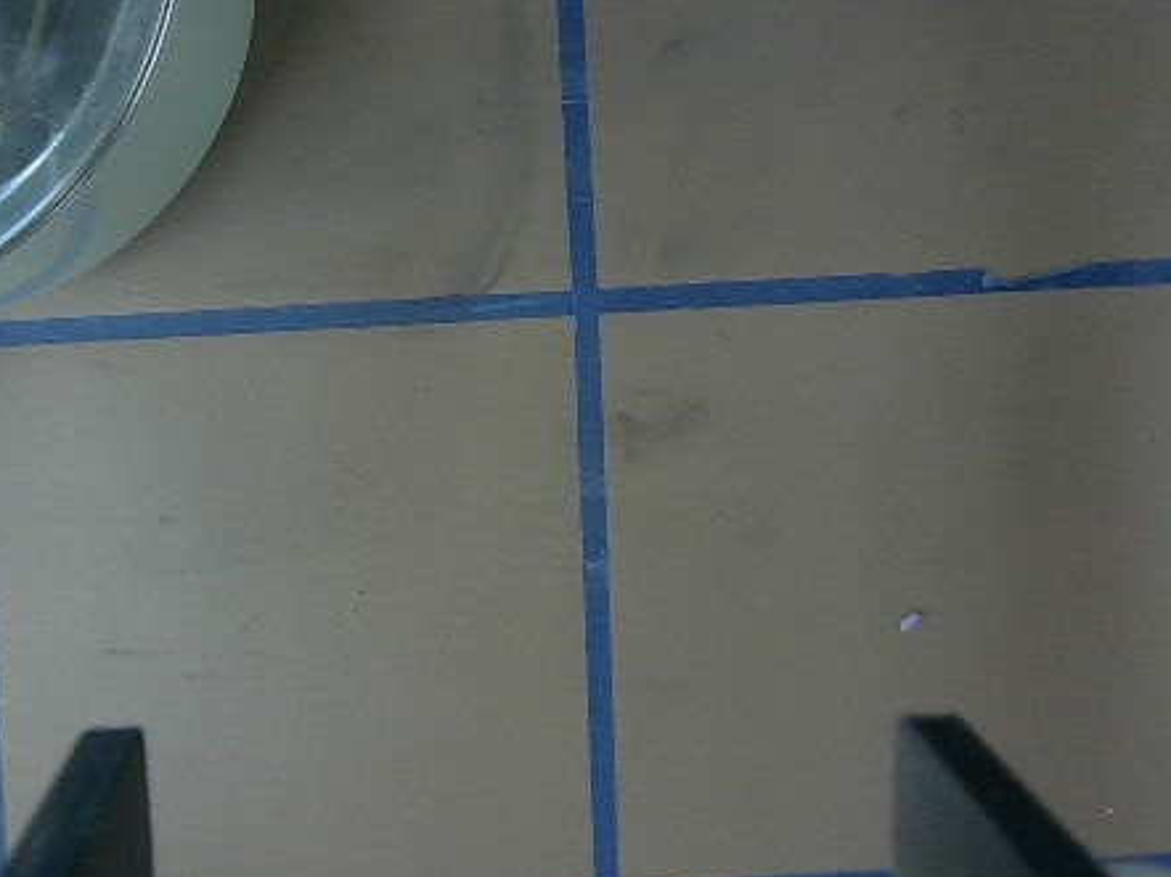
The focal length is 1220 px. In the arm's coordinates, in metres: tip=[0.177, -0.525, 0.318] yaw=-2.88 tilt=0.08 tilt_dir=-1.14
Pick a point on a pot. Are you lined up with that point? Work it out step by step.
Pot: at (200, 30)
Spot straight below the gripper: (465, 433)
Offset right in the picture ≈ -0.080 m
Offset up in the picture ≈ 0.135 m
Picture right, in the arm's axes = (cos(yaw), sin(yaw)) = (cos(-2.88), sin(-2.88)) = (-0.966, -0.259)
Picture up, in the arm's axes = (-sin(yaw), cos(yaw)) = (0.259, -0.966)
Move = offset right × picture right + offset up × picture up = -0.080 × (-0.966, -0.259) + 0.135 × (0.259, -0.966) = (0.112, -0.110) m
Target = tip + move = (0.177, -0.525) + (0.112, -0.110) = (0.289, -0.635) m
Length of the move = √(0.112² + (-0.110)²) = 0.157 m
Lined up (within 0.02 m)? 0.157 ≥ 0.02, so no
